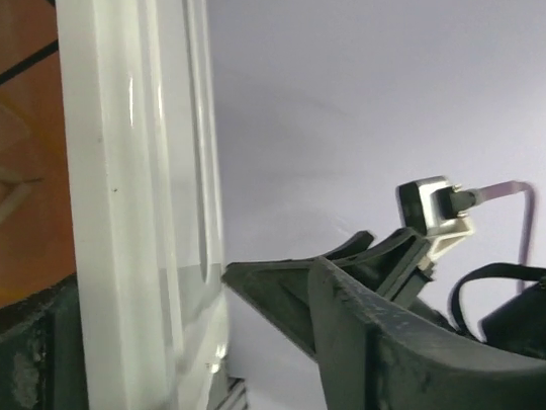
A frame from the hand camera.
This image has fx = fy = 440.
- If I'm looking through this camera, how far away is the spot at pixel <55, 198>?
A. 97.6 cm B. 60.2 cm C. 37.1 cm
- C. 37.1 cm
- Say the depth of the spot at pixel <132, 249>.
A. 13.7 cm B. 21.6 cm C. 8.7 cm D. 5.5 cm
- C. 8.7 cm
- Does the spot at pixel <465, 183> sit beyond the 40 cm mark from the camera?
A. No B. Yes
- B. Yes
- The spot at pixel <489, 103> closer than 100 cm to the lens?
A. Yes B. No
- A. Yes
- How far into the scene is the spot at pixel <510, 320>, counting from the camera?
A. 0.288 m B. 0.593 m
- A. 0.288 m
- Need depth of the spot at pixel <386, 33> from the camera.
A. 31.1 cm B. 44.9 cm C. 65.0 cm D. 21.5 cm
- C. 65.0 cm
